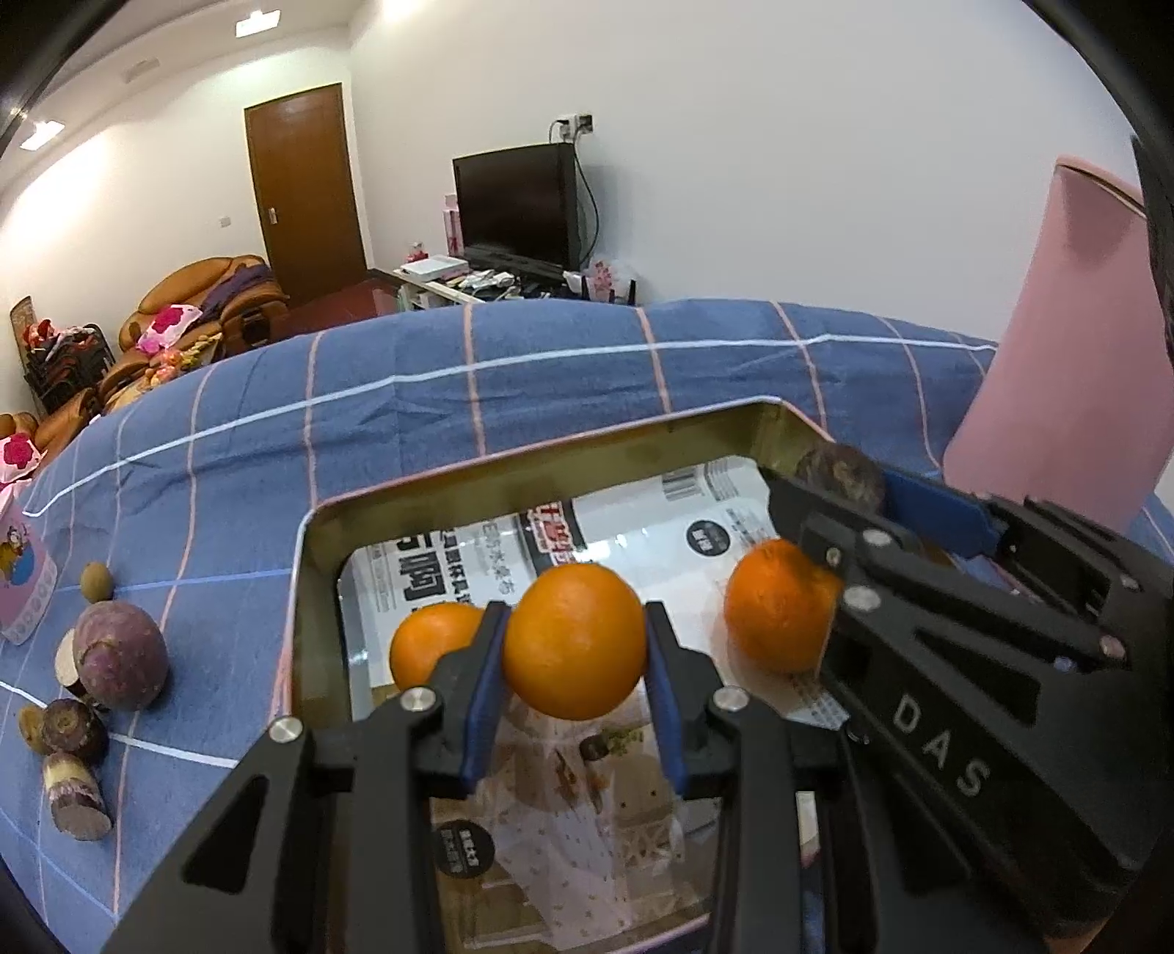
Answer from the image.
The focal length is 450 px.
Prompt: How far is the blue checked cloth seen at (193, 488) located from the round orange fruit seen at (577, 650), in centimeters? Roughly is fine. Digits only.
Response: 25

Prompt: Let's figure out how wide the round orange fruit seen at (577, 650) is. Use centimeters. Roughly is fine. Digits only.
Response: 3

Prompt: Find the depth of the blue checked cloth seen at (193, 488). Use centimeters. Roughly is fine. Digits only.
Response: 19

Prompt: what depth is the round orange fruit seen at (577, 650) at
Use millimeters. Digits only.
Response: 93

